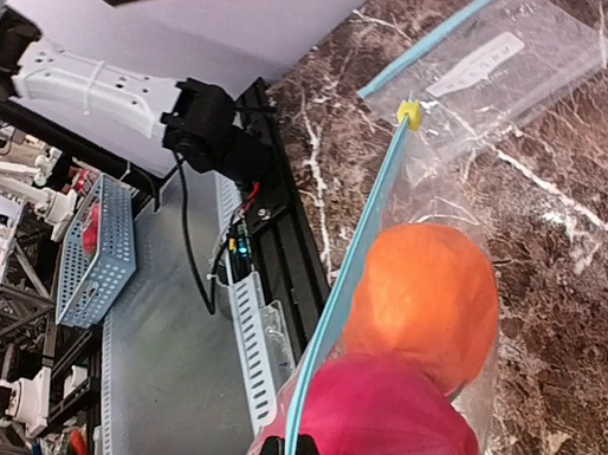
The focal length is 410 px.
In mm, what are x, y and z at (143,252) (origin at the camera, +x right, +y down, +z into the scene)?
(-289, 43, 692)

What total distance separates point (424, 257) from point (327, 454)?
0.09 metres

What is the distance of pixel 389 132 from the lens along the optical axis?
40.2 cm

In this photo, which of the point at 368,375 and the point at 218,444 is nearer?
the point at 368,375

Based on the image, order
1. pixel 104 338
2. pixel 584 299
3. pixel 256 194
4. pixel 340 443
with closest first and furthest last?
1. pixel 340 443
2. pixel 584 299
3. pixel 256 194
4. pixel 104 338

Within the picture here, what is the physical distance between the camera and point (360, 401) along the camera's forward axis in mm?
102

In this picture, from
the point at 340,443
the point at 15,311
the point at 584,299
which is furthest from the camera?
the point at 15,311

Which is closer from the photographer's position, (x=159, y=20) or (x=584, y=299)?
(x=584, y=299)

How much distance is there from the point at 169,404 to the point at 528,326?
16.74 inches

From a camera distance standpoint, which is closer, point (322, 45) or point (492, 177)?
point (492, 177)

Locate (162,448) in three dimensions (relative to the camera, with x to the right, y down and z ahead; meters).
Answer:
(-0.179, 0.280, 0.440)

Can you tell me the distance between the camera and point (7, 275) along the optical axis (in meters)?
2.92

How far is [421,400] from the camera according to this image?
0.344 feet

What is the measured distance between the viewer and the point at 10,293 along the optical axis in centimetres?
272.5

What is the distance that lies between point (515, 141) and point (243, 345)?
333 millimetres

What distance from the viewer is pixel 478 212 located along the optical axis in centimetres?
30.1

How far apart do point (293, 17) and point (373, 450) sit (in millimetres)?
626

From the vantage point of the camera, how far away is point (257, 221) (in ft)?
1.56

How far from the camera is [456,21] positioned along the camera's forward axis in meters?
0.39

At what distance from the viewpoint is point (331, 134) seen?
463 millimetres

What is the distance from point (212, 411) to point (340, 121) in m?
0.36

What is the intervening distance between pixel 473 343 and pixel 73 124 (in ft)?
2.33

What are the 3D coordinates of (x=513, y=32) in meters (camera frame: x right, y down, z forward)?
(0.209, -0.195, 0.335)
